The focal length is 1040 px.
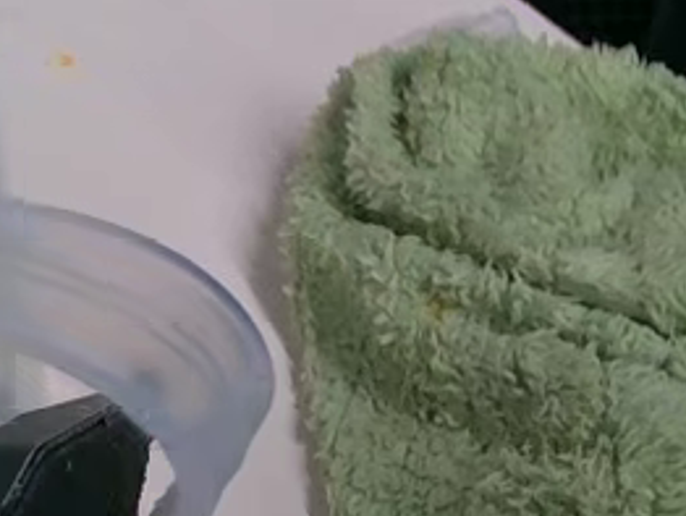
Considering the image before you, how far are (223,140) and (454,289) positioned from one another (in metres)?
0.101

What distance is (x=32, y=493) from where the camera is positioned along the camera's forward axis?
0.070 m

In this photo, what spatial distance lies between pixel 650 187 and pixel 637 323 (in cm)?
3.9

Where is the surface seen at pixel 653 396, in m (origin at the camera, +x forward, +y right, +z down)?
(0.147, 0.045, 0.020)

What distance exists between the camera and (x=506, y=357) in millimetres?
155

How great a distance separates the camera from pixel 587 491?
0.143 meters

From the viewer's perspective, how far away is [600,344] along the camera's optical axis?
155 mm

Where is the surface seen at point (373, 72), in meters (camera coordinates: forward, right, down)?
(0.222, 0.006, -0.039)

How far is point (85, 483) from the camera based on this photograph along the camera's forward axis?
3.16 inches

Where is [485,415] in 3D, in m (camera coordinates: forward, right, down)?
(0.155, 0.022, 0.024)

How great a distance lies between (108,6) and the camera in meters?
0.295

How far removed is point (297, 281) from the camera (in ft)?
0.604

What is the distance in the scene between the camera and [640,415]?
5.71 inches

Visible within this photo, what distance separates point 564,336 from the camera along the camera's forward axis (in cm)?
15.7
